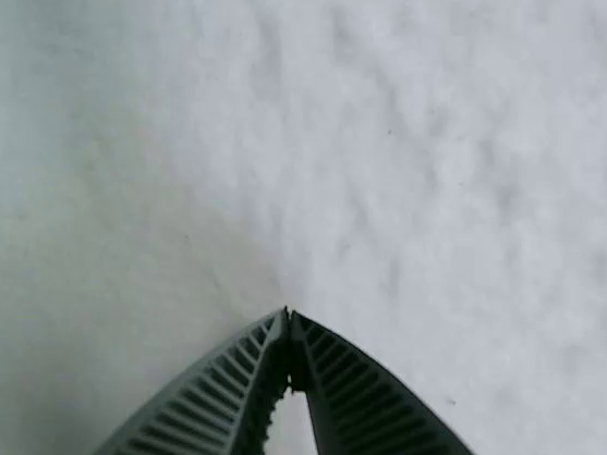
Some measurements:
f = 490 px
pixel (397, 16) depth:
0.115 metres
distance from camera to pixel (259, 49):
0.121 metres
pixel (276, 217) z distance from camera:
0.128 metres
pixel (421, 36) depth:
0.115 metres
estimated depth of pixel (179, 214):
0.132 metres
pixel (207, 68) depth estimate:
0.124 metres
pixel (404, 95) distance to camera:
0.118 metres
